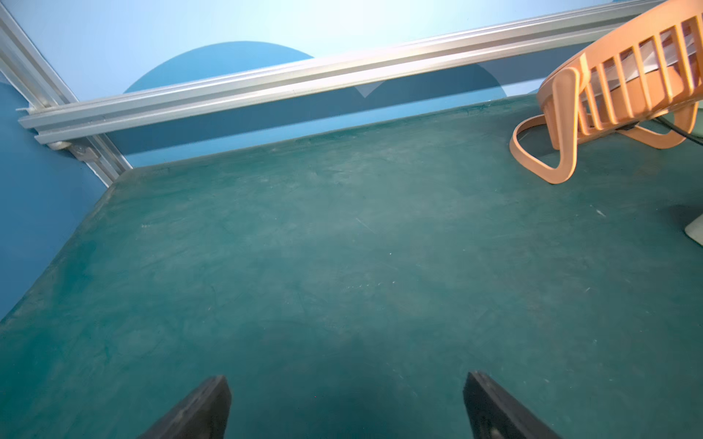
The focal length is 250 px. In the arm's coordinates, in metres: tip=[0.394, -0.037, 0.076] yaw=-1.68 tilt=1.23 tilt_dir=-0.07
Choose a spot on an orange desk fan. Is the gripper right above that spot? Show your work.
Orange desk fan: pixel (631, 78)
Going straight down, the gripper lands at: (360, 402)
Offset right in the picture ≈ 0.226 m
Offset up in the picture ≈ 0.186 m
Picture right, in the arm's axes = (cos(yaw), sin(yaw)) = (cos(-1.68), sin(-1.68)) = (-0.109, -0.994)
Picture up, in the arm's axes = (-sin(yaw), cos(yaw)) = (0.994, -0.109)
Move = offset right · picture right + offset up · picture up = 0.226 · (-0.109, -0.994) + 0.186 · (0.994, -0.109) = (0.160, -0.245) m
Target = tip + move = (0.394, -0.037) + (0.160, -0.245) = (0.554, -0.282) m
Length of the move = √(0.160² + (-0.245)²) = 0.293 m
Lined up (within 0.02 m)? 0.293 ≥ 0.02, so no
